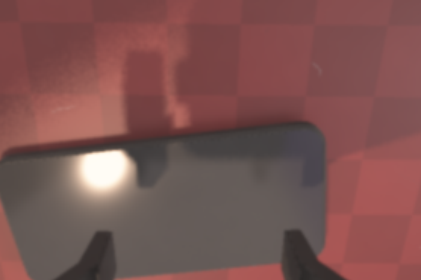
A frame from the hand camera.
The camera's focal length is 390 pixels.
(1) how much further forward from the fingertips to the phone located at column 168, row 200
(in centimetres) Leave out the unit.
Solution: 3.6
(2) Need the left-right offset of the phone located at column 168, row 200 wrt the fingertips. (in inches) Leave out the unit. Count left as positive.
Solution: +0.5
